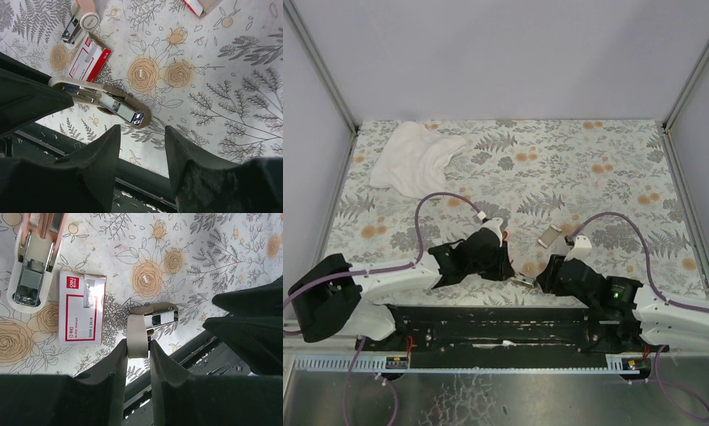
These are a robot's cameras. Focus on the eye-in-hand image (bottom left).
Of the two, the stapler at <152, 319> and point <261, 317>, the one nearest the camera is point <261, 317>.
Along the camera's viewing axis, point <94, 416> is 5.8 cm out.
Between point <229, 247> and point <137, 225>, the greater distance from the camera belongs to point <229, 247>.
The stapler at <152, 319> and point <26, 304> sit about 11.5 cm from each other.
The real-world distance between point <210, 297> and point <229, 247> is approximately 7.7 cm.
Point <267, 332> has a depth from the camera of 13.7 cm.
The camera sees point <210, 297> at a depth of 25.1 cm.
